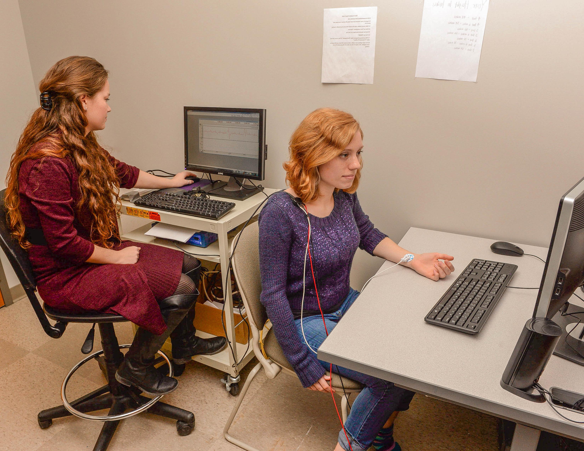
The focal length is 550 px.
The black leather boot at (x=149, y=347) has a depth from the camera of two hundred thirteen centimetres.
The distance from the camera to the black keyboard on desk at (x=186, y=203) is two hundred thirty-seven centimetres.
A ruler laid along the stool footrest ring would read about forty-five centimetres.
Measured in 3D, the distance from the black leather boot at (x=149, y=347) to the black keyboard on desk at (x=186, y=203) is sixty-two centimetres.
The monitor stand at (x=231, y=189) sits two hundred sixty-one centimetres from the camera.
